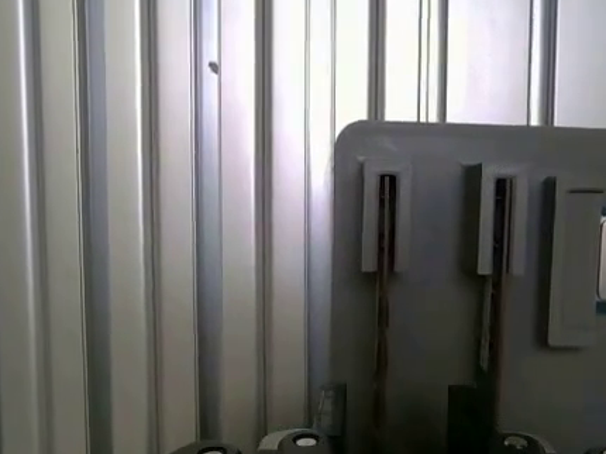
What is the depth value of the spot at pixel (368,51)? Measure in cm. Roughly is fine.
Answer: 20 cm
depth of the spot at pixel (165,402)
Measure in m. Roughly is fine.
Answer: 0.21 m
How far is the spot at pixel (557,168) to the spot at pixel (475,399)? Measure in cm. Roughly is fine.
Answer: 9 cm
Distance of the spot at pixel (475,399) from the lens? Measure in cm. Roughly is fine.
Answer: 14 cm
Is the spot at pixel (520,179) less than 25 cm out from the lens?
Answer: yes
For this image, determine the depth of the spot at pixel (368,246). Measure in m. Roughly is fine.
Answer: 0.17 m
